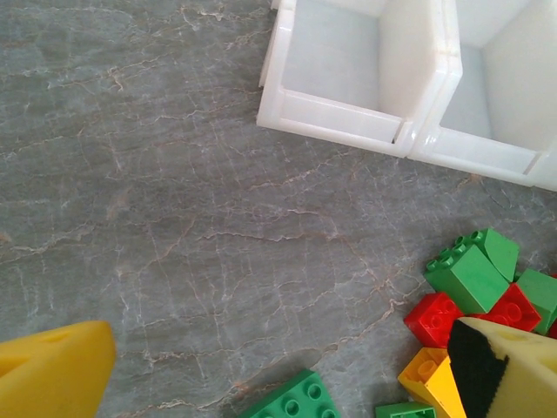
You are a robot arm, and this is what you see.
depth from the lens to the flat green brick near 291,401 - 19.8 cm.
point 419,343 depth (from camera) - 24.9 cm.
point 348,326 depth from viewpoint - 24.1 cm.
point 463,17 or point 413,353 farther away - Point 463,17.
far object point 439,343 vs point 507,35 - Point 507,35.
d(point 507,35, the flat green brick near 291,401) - 38.2 cm.
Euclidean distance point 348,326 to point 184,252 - 12.6 cm.
